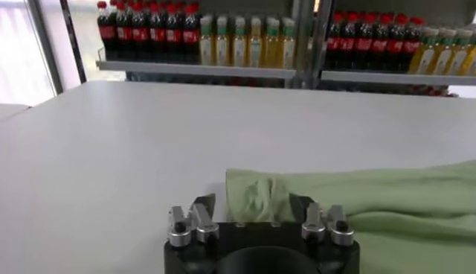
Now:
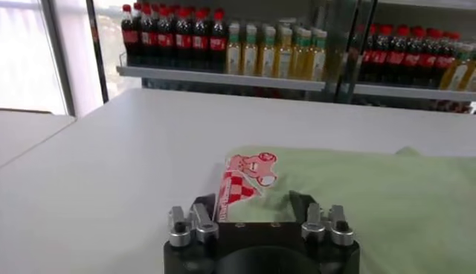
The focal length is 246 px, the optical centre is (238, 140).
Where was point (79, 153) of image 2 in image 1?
[22, 134]
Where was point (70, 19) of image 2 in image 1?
[56, 16]
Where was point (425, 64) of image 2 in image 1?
[392, 49]
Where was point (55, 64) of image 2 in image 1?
[45, 61]
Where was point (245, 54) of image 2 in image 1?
[217, 46]
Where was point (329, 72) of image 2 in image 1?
[298, 60]
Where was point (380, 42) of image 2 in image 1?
[347, 29]
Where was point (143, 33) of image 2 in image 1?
[118, 29]
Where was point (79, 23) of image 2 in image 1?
hidden
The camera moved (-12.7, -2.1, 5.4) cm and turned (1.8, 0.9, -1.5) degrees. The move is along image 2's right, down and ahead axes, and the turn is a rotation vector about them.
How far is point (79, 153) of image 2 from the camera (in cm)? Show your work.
In image 1: (22, 134)
Lens distortion: small
Corrected for the turn = (22, 134) rotated by (-1.8, -0.9, 1.5) degrees = (15, 136)
Parallax in x = 15 - 79 = -64 px
Pixels from centre = 15 - 238 = -223 px
Depth = (focal length × move right - pixels from centre × move ahead) / parallax = (246 × (-12.7) - (-223) × 5.4) / (-64) = (-3124.2 - (-1204.2)) / (-64) = -1920 / (-64) = 30.0 cm
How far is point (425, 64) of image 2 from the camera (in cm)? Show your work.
In image 1: (392, 49)
Lens distortion: small
Corrected for the turn = (392, 49) rotated by (-1.8, -0.9, 1.5) degrees = (387, 62)
Parallax in x = 387 - 425 = -38 px
Pixels from centre = 387 - 238 = 149 px
Depth = (focal length × move right - pixels from centre × move ahead) / parallax = (246 × (-12.7) - 149 × 5.4) / (-38) = (-3124.2 - 804.6) / (-38) = -3928.8 / (-38) = 103.4 cm
